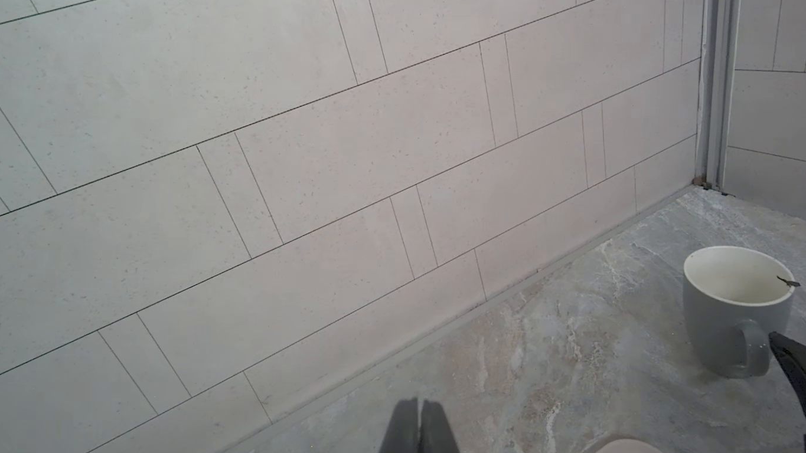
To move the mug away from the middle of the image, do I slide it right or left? right
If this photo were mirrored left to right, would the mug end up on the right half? no
